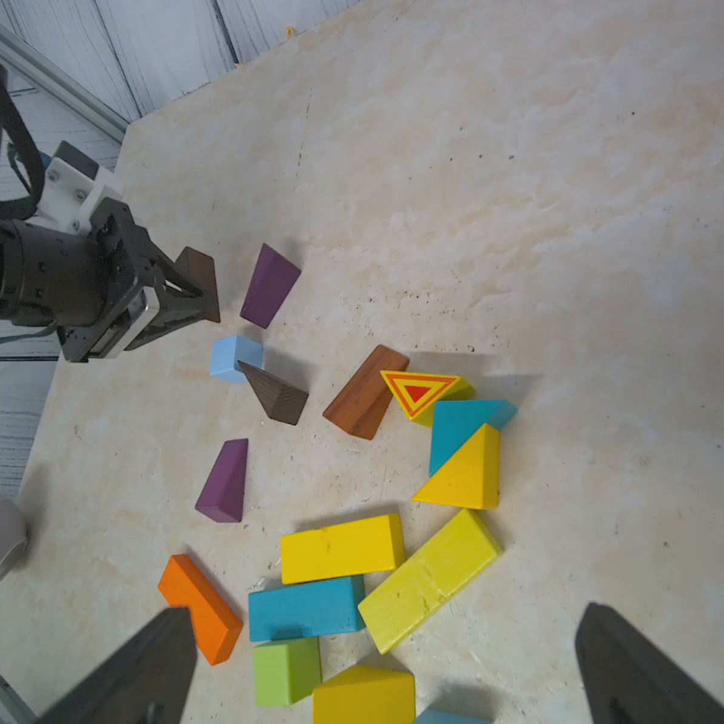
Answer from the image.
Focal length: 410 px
Question: The green cube near (x=286, y=662) is the target. How far do I shift sideways and vertically to align?
Answer: 6.3 centimeters left and 15.7 centimeters down should do it.

Question: how far till the fingertips are even with the painted yellow triangle near (x=419, y=390)
Answer: Something like 14.8 centimeters.

Question: From fingertips to the teal triangle near (x=463, y=415), what's the distance?
Answer: The gap is 13.5 centimeters.

